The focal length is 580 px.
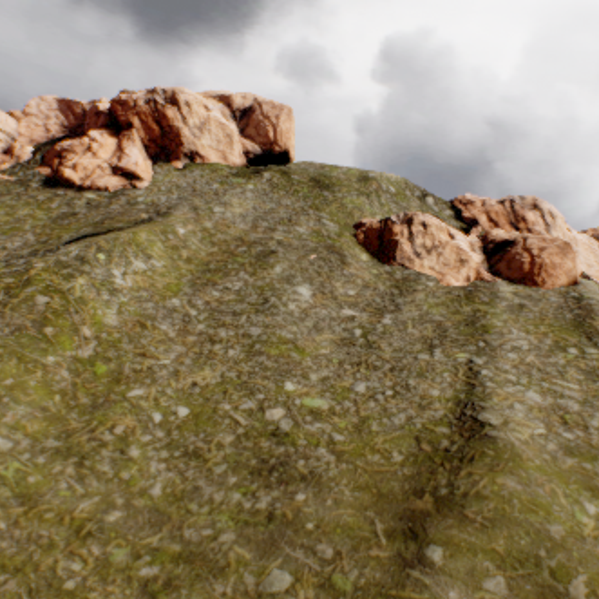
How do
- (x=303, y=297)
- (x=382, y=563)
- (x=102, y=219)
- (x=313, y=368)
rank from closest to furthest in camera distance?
(x=382, y=563) → (x=313, y=368) → (x=303, y=297) → (x=102, y=219)

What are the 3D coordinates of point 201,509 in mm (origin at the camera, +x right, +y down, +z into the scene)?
(-4567, 10179, 28919)

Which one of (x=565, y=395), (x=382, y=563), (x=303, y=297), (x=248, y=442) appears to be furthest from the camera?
(x=303, y=297)

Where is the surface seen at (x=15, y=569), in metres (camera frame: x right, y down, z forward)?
(-11.41, 11.01, 25.29)

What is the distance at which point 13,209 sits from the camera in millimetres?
69945

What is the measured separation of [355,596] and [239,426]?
570 inches

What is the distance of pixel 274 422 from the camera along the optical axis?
35463 millimetres

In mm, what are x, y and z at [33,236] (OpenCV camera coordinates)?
(-27463, -6645, 64274)

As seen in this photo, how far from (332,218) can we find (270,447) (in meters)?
43.9

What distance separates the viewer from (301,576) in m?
24.0

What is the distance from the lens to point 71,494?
29667 mm

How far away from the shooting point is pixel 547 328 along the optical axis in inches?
1817

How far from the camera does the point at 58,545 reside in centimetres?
2661

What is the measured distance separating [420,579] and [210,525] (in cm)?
1011

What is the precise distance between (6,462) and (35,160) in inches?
2372

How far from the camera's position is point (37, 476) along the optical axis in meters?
30.4

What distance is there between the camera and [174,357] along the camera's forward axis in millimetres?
42132

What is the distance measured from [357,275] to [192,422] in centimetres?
2680

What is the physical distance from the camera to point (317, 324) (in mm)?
47936

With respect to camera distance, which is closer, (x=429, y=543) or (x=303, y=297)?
(x=429, y=543)

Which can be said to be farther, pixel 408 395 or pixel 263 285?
pixel 263 285

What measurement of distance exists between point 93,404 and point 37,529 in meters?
9.88

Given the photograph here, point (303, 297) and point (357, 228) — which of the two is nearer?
point (303, 297)
